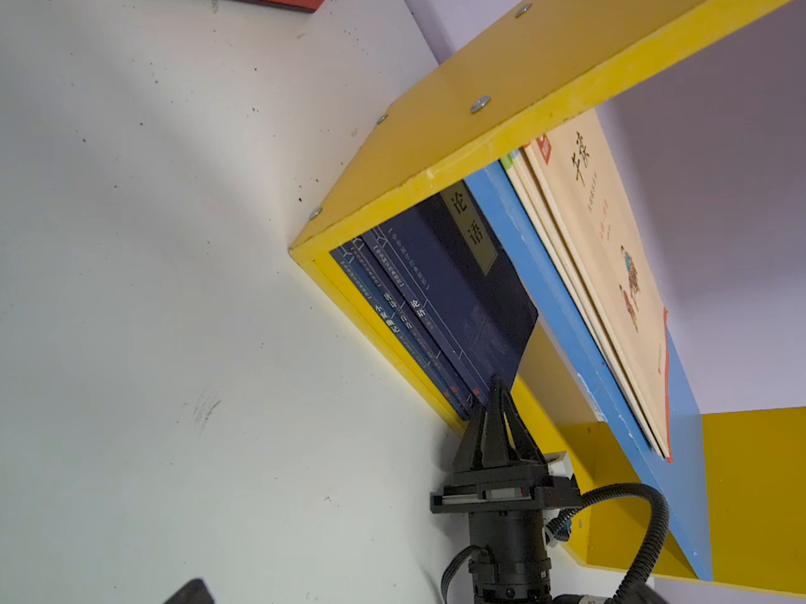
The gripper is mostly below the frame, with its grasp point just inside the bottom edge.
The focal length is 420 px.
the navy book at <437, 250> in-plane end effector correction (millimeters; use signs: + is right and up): (15, 9)
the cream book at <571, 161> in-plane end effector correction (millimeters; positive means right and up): (91, 73)
